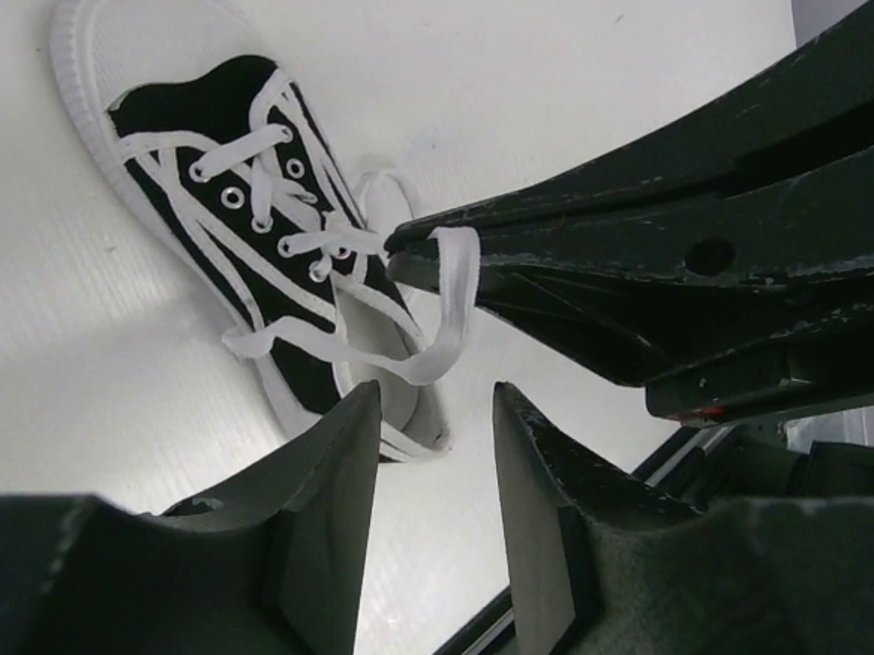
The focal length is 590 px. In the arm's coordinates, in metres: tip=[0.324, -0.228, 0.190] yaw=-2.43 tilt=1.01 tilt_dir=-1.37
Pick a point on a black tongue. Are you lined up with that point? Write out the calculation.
Black tongue: at (209, 105)
Where the gripper would land if it went straight down: (247, 354)
Error right in the image: about -0.016 m
Error up in the image: about 0.104 m
Image right, in the arm's axes = (cos(yaw), sin(yaw)) = (cos(-2.43), sin(-2.43)) = (-0.757, -0.653)
Image up, in the arm's axes = (-sin(yaw), cos(yaw)) = (0.653, -0.757)
Move = error right * image right + error up * image up = -0.016 * (-0.757, -0.653) + 0.104 * (0.653, -0.757) = (0.080, -0.068) m
New position = tip + move = (0.324, -0.228) + (0.080, -0.068) = (0.404, -0.296) m
Distance to move = sqrt(0.080^2 + (-0.068)^2) = 0.105 m
Lined up (within 0.02 m)? 0.105 >= 0.02, so no
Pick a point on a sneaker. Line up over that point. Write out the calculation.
Sneaker: at (203, 135)
Where the gripper would land if it went straight down: (247, 354)
Error right in the image: about -0.020 m
Error up in the image: about 0.090 m
Image right, in the arm's axes = (cos(yaw), sin(yaw)) = (cos(-2.43), sin(-2.43)) = (-0.757, -0.653)
Image up, in the arm's axes = (-sin(yaw), cos(yaw)) = (0.653, -0.757)
Move = error right * image right + error up * image up = -0.020 * (-0.757, -0.653) + 0.090 * (0.653, -0.757) = (0.074, -0.055) m
New position = tip + move = (0.324, -0.228) + (0.074, -0.055) = (0.398, -0.283) m
Distance to move = sqrt(0.074^2 + (-0.055)^2) = 0.092 m
Lined up to begin with (within 0.02 m)? 0.092 >= 0.02, so no
